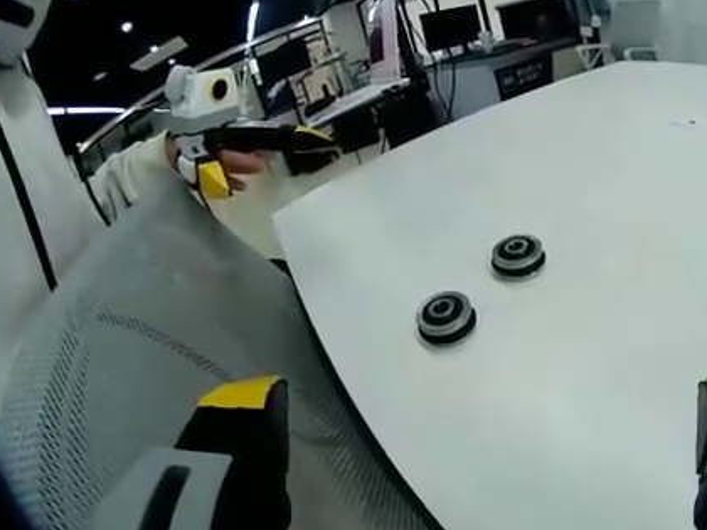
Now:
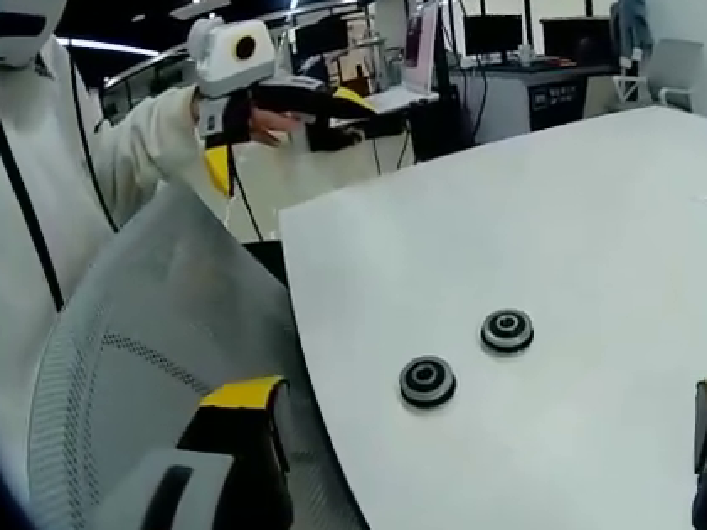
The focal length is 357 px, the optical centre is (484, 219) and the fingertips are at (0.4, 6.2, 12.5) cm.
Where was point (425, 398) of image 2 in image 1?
[445, 331]
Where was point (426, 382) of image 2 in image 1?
[444, 315]
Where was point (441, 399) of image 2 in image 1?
[461, 332]
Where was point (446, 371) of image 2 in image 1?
[464, 302]
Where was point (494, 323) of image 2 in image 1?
[502, 249]
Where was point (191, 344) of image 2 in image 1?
[191, 323]
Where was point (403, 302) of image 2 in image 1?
[407, 255]
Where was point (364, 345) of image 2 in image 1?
[373, 301]
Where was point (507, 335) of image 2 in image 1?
[517, 257]
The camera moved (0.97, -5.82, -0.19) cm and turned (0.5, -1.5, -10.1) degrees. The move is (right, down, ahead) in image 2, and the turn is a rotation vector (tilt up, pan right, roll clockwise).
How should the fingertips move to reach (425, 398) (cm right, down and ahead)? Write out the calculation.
Same point in image 1: (445, 331)
Lens distortion: too large to triangulate
Estimated depth ≈ 23.4 cm
Right of the camera ≈ -4.3 cm
Down from the camera ≈ 13.0 cm
From the fingertips = (right, down, depth) − fingertips = (-4.3, 13.0, 23.4) − (0.4, 6.2, 12.5) = (-4.7, 6.8, 10.9) cm
If I closed now, would that point be between the fingertips? no
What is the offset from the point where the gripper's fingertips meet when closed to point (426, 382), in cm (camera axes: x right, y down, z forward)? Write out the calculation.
Same point in image 1: (444, 315)
Lens distortion: too large to triangulate
Estimated depth ≈ 24.2 cm
Right of the camera ≈ -4.3 cm
Down from the camera ≈ 12.1 cm
From the fingertips = (right, down, depth) − fingertips = (-4.3, 12.1, 24.2) − (0.4, 6.2, 12.5) = (-4.7, 5.9, 11.7) cm
If I closed now, would that point be between the fingertips? no
